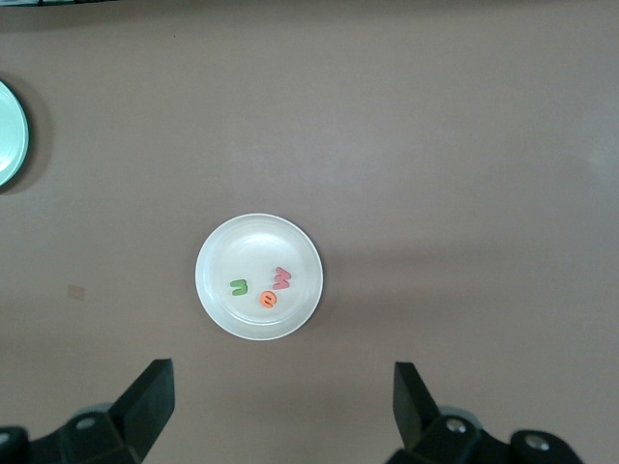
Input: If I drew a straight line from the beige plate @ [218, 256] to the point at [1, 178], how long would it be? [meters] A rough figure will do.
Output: About 0.37 meters apart.
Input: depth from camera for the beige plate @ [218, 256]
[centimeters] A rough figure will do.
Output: Approximately 60 centimeters.
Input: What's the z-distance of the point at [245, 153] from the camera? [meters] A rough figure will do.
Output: I'd estimate 0.59 meters.
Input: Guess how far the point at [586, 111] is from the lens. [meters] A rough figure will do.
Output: 0.55 meters, roughly.
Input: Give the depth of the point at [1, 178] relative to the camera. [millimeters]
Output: The camera is 595 millimeters from the point at [1, 178].
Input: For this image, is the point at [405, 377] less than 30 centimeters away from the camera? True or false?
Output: true
